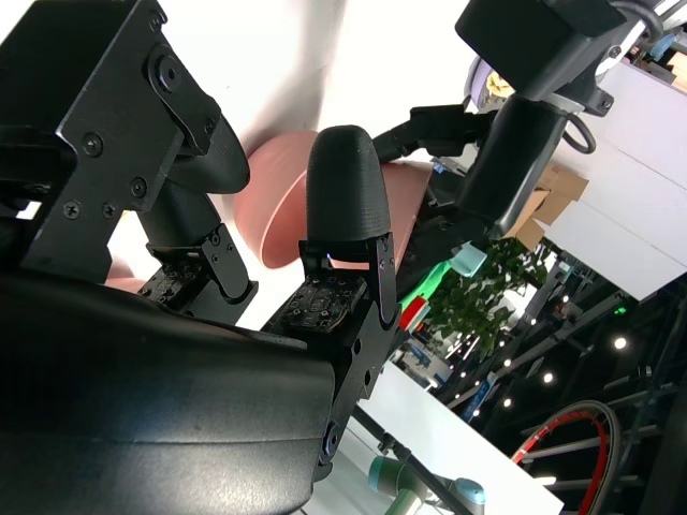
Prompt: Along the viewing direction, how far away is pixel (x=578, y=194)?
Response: Looks like 2.02 m.

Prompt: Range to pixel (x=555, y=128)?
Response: Maybe 0.26 m.

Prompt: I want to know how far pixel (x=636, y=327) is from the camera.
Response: 4.28 m.

